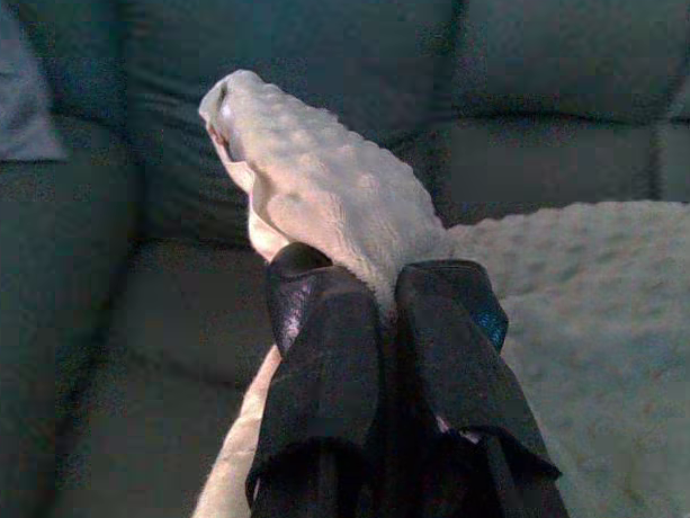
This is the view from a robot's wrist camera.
estimated depth of the spot at pixel <484, 322>: 3 inches
the spot at pixel <317, 35> camera range: 25 inches
lens-to-spot at pixel <100, 167> distance: 24 inches
real distance the spot at pixel <205, 193> to the spot at pixel <484, 322>: 26 inches
sensor-to-spot at pixel <205, 193> distance: 27 inches
real distance the spot at pixel <81, 457> to the spot at pixel <317, 35>: 23 inches
